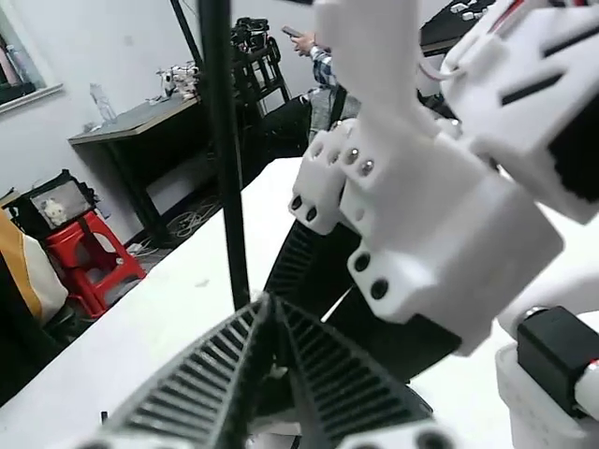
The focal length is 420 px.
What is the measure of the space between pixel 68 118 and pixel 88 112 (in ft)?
0.35

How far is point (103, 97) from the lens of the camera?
2196 millimetres

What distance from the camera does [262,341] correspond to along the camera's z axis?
107mm

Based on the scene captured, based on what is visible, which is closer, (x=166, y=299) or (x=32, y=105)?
(x=166, y=299)

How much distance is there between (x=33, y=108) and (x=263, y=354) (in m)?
2.28

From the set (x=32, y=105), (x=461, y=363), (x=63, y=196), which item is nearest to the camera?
(x=461, y=363)

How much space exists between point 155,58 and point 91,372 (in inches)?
95.44

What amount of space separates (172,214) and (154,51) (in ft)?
3.15

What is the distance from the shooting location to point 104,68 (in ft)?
7.39

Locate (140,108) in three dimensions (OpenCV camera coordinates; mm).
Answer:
(-771, -569, 2207)

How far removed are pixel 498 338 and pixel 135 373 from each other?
0.31m

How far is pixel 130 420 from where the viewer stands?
7.5 cm

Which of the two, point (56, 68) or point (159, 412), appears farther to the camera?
point (56, 68)

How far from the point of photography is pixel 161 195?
7.792 ft

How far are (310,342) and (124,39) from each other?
261.4cm

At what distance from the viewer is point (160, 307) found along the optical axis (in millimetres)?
467

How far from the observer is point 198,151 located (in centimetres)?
255.2

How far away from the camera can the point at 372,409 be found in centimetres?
8.4

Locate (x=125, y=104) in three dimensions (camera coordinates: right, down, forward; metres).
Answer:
(-0.904, -0.632, 2.353)

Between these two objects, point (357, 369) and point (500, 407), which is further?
point (500, 407)

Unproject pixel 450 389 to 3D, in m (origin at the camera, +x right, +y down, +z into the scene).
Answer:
(0.112, 0.119, 0.298)

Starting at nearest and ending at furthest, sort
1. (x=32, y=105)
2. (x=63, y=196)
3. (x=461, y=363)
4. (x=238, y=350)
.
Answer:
1. (x=238, y=350)
2. (x=461, y=363)
3. (x=63, y=196)
4. (x=32, y=105)

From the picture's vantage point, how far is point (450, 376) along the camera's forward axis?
1.000ft
